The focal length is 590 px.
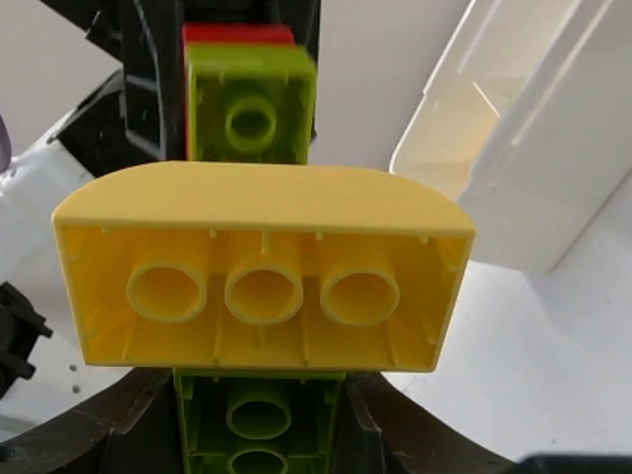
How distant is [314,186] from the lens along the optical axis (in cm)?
9.8

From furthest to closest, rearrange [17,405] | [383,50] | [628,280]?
[383,50] → [17,405] → [628,280]

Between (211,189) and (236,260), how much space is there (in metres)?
0.01

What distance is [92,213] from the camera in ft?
0.27

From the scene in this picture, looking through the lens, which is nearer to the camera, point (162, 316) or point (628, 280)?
point (162, 316)

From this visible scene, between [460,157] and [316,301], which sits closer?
[316,301]

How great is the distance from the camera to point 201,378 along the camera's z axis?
12.2cm

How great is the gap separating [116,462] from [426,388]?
1.523ft

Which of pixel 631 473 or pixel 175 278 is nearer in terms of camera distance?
pixel 631 473

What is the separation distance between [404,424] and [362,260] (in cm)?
2.5

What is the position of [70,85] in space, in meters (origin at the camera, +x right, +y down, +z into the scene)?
(-0.278, -0.171, 0.662)

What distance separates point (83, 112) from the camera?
330 mm

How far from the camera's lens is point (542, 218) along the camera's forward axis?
1.237ft

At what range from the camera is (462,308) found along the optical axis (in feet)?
1.63

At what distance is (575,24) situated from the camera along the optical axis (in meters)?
0.31

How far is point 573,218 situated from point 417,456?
34.3cm

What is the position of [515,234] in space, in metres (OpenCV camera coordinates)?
(0.126, -0.001, 0.383)

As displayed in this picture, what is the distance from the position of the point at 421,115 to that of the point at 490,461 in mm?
429

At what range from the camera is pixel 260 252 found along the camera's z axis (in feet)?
0.28

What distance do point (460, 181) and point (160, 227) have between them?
1.417 ft

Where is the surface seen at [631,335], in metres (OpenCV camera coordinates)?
(0.169, 0.053, 0.322)

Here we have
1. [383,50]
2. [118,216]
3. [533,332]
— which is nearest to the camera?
[118,216]

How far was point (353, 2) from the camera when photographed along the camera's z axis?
2.220 ft
